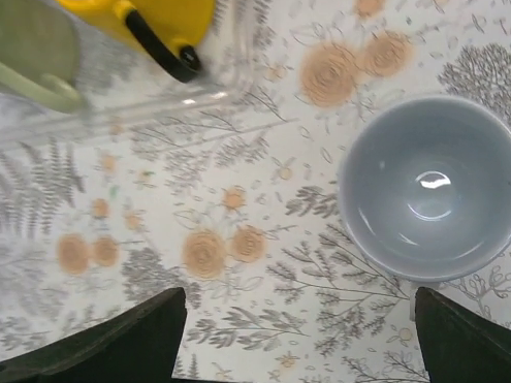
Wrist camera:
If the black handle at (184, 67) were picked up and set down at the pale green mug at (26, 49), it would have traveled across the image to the left.
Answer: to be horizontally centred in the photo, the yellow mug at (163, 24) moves right.
